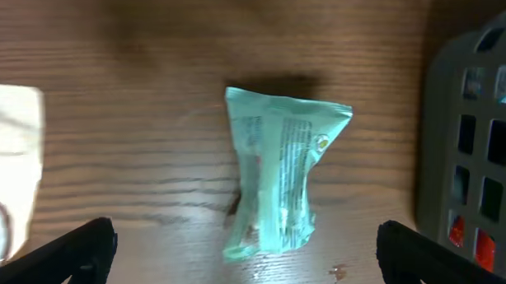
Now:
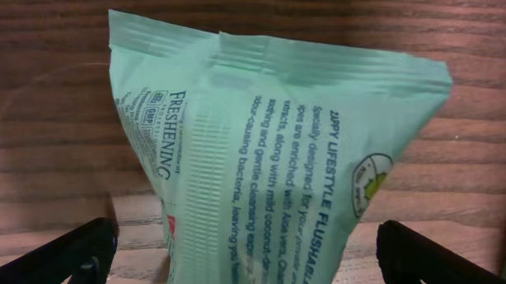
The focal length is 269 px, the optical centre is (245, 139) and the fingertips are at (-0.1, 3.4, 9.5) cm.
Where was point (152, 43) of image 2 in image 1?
[244, 99]
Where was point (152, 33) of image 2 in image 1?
[242, 94]
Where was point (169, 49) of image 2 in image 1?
[251, 101]
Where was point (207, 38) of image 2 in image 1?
[265, 97]
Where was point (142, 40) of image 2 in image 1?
[240, 98]
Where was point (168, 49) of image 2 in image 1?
[250, 101]
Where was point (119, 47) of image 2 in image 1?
[231, 101]
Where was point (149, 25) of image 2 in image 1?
[241, 91]
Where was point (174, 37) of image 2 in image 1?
[252, 97]
